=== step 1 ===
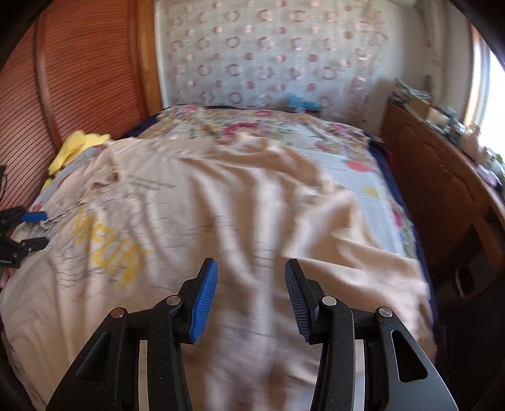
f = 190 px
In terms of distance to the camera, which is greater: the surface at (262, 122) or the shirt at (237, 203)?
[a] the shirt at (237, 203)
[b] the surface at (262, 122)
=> [b]
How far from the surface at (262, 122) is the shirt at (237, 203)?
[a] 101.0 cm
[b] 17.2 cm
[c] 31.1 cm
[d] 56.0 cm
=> [a]
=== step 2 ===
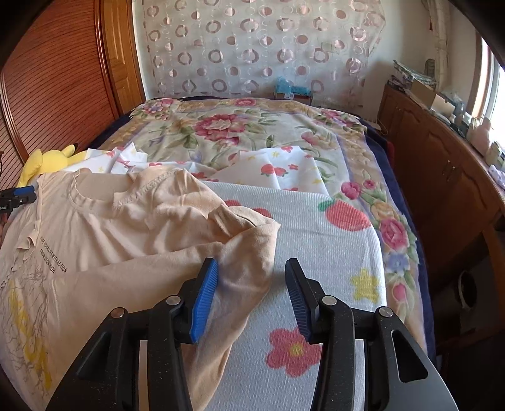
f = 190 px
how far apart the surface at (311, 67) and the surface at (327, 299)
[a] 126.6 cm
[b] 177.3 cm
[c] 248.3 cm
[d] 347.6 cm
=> [b]
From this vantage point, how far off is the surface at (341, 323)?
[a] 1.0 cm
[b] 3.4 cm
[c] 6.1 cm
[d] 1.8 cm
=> [c]
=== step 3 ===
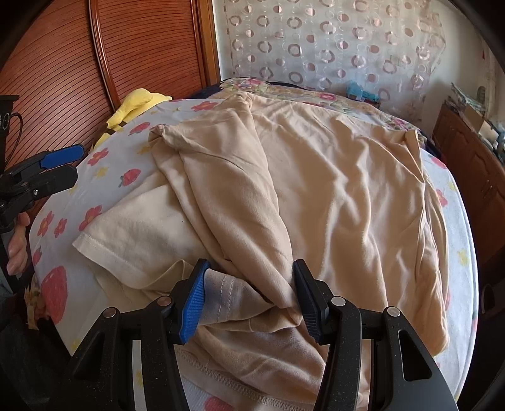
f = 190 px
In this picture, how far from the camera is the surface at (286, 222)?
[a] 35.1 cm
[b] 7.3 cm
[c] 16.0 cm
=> [c]
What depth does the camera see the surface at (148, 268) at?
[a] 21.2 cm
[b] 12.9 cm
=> [b]
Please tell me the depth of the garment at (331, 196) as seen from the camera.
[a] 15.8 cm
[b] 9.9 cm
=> [a]
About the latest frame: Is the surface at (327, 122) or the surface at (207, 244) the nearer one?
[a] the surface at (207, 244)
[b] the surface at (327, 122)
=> [a]
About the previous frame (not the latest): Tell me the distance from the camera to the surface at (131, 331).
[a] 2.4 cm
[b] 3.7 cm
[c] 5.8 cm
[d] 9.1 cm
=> [c]
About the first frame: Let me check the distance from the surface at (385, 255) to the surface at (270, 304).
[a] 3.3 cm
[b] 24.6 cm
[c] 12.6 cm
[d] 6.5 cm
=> [c]
